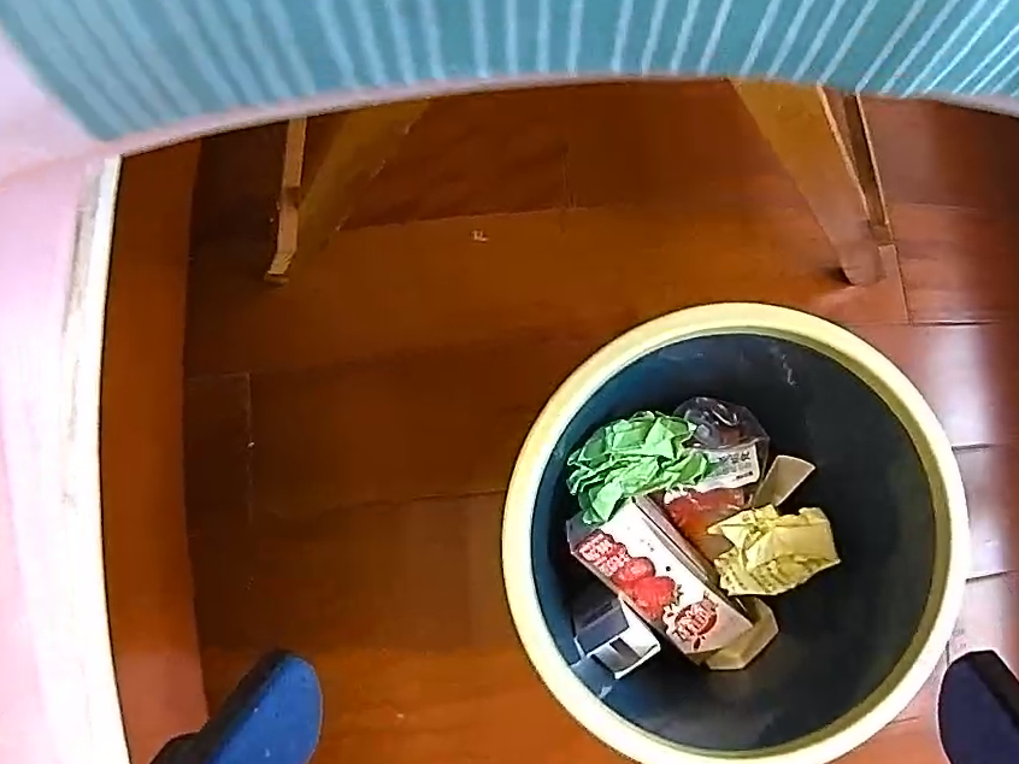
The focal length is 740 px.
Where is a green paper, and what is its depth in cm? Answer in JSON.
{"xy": [647, 452], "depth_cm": 43.0}
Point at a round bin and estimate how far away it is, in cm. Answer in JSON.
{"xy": [861, 636], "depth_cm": 42.3}
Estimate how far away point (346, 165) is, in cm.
37.6
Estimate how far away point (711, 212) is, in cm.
61.5
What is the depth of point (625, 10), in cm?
7.4
